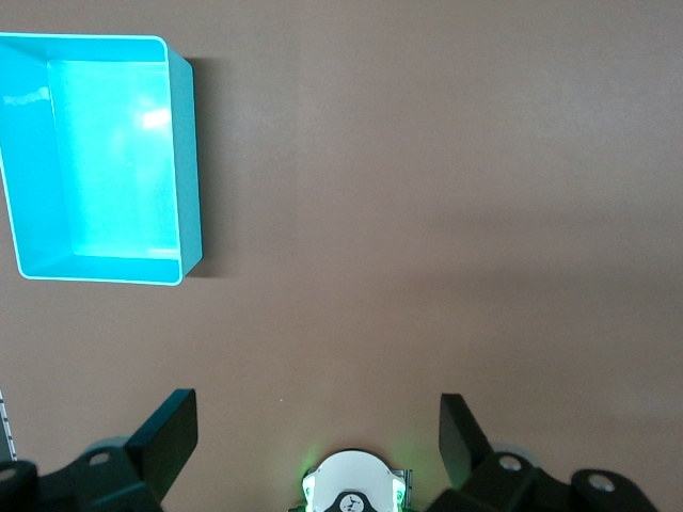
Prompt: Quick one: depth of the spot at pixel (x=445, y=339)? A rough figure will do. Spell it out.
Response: Sixty-nine centimetres

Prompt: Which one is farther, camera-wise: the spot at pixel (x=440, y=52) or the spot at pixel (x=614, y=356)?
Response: The spot at pixel (x=614, y=356)

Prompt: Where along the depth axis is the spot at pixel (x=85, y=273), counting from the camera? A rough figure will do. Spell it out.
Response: Sixty-one centimetres

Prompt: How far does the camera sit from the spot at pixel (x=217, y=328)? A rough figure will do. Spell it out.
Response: Seventy centimetres

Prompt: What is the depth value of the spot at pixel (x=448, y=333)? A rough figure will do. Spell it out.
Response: Sixty-nine centimetres

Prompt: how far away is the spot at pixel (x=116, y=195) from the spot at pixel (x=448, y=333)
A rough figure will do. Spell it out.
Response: Fifty-eight centimetres

